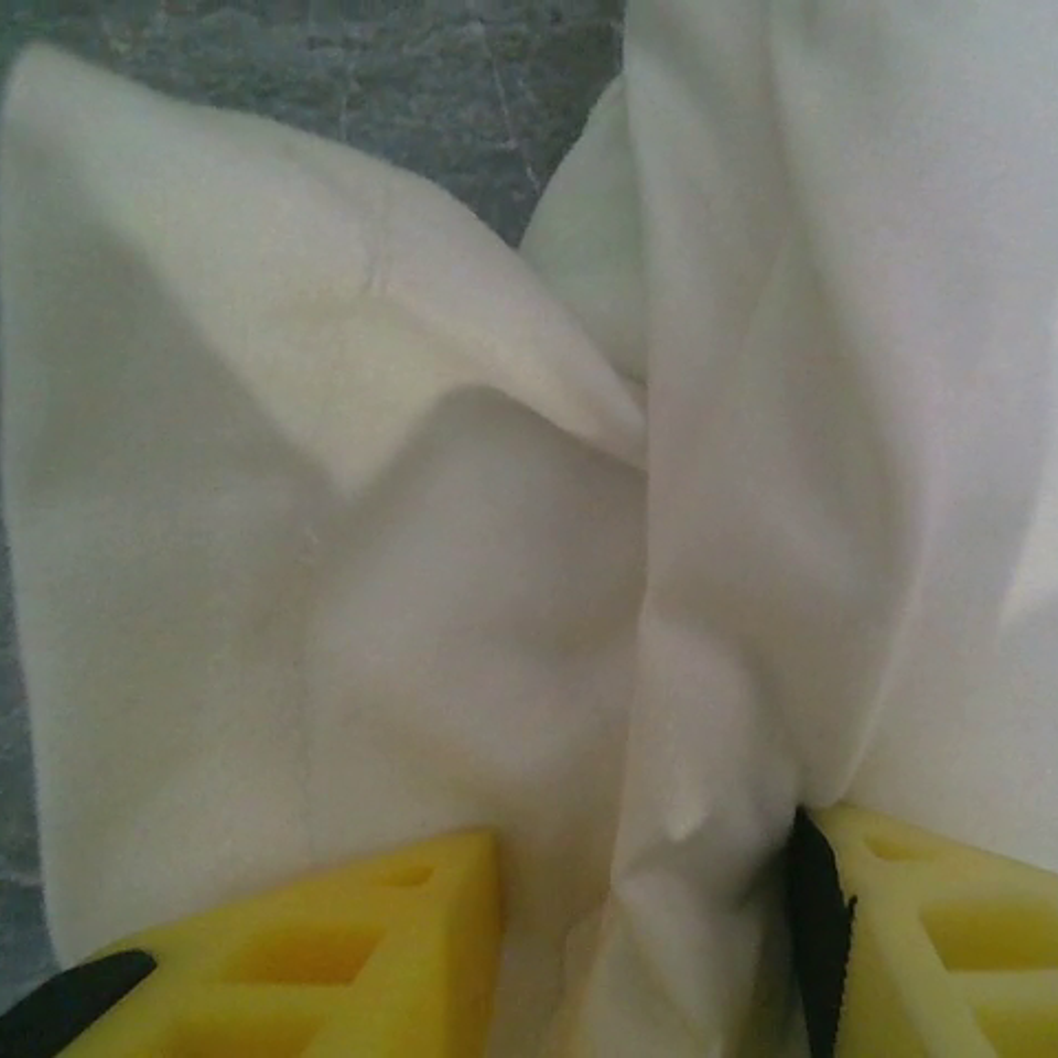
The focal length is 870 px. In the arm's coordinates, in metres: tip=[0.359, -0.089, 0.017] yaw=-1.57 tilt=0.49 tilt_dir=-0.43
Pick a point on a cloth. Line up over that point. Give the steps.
Cloth: at (873, 452)
Going straight down, the gripper lands at: (636, 834)
Offset right in the image ≈ 0.028 m
Offset up in the image ≈ 0.043 m
Image right, in the arm's axes = (cos(yaw), sin(yaw)) = (cos(-1.57), sin(-1.57)) = (0.001, -1.000)
Image up, in the arm's axes = (-sin(yaw), cos(yaw)) = (1.000, 0.001)
Move = offset right · image right + offset up · image up = 0.028 · (0.001, -1.000) + 0.043 · (1.000, 0.001) = (0.043, -0.028) m
Target = tip + move = (0.359, -0.089) + (0.043, -0.028) = (0.402, -0.117) m
Distance to move = √(0.043² + (-0.028)²) = 0.051 m
Already lined up (within 0.02 m)? 0.051 ≥ 0.02, so no
